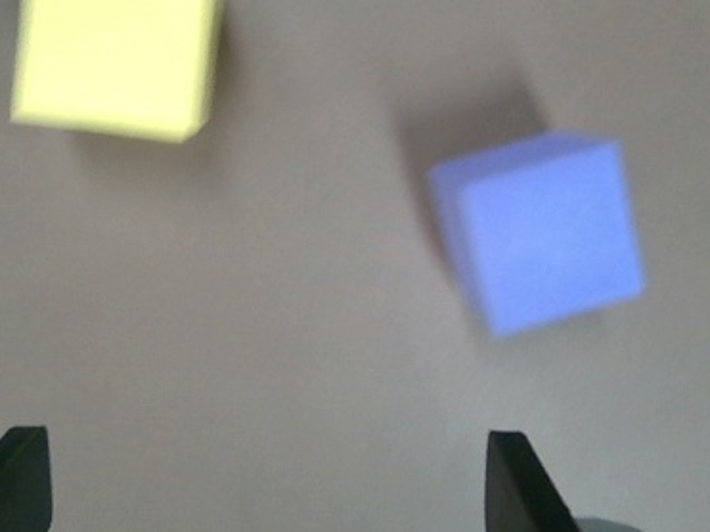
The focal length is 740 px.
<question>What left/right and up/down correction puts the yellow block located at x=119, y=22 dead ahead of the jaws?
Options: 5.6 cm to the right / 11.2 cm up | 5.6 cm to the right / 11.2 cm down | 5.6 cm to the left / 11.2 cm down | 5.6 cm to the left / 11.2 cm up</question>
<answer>5.6 cm to the left / 11.2 cm up</answer>
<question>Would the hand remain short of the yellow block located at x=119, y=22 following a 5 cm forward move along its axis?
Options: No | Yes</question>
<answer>Yes</answer>
